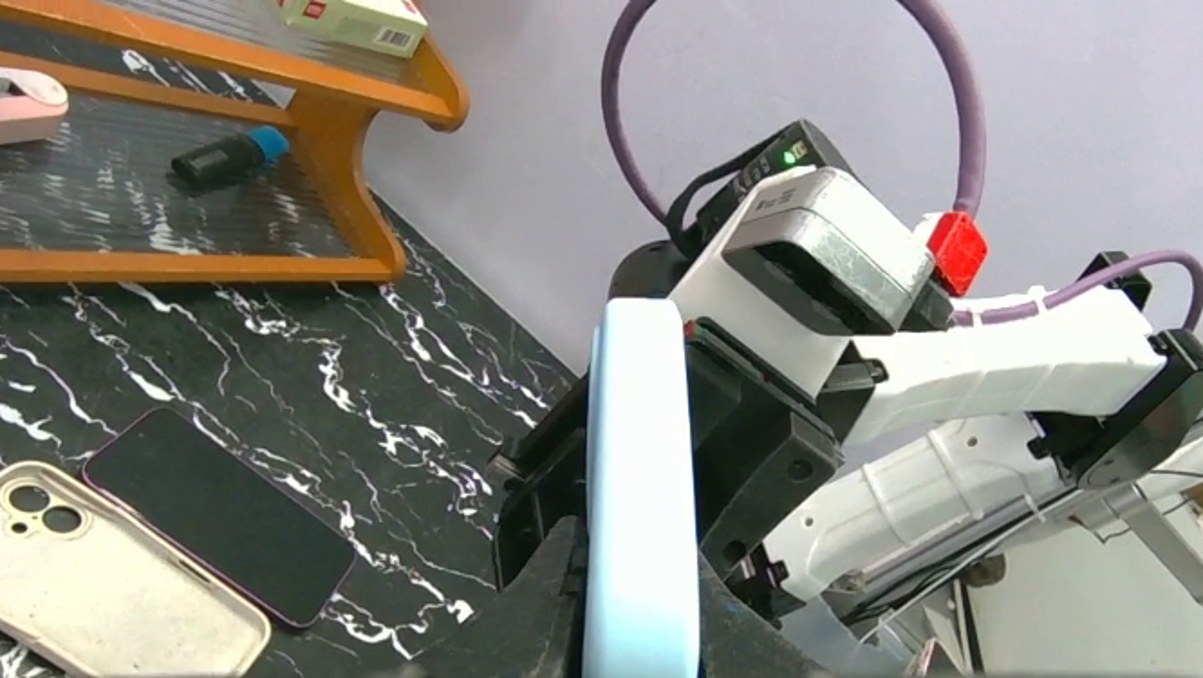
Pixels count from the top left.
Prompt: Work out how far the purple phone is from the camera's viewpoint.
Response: About 0.437 meters.

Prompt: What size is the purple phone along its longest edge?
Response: About 0.146 meters.

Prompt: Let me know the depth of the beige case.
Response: About 0.378 meters.

